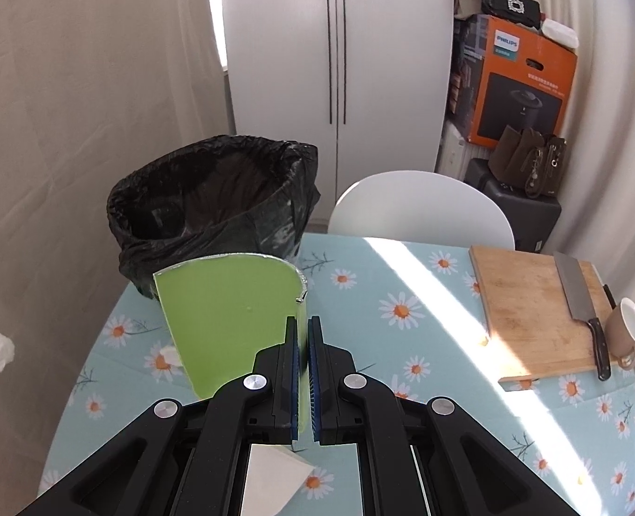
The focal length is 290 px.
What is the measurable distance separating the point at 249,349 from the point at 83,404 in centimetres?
34.9

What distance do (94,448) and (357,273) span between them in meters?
0.464

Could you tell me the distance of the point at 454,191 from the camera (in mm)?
516

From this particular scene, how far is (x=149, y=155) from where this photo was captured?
27.21 inches

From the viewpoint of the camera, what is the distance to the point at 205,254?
0.784 ft

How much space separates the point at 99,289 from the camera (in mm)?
548

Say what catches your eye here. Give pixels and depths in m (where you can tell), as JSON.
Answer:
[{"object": "orange box", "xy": [516, 85]}, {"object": "cleaver", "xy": [582, 304]}, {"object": "bin", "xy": [213, 206], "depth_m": 0.450}, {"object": "wooden cutting board", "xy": [535, 313], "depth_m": 0.353}, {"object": "white chair", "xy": [423, 206], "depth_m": 0.530}, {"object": "small brown cup", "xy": [626, 325]}]

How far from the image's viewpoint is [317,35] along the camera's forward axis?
0.918m

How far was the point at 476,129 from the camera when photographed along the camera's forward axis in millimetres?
882

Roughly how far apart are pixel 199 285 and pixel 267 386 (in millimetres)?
72

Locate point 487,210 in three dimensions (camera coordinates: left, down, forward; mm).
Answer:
(-341, -92, 493)

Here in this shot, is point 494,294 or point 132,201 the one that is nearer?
point 132,201

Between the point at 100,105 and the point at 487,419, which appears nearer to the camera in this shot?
the point at 487,419

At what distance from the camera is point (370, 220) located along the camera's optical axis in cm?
54.2

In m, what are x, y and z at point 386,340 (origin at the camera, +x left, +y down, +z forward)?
(-0.092, 0.108, 0.358)

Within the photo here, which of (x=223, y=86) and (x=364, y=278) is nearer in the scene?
(x=364, y=278)

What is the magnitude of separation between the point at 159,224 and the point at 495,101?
3.615 ft

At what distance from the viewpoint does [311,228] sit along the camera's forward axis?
5.417 feet
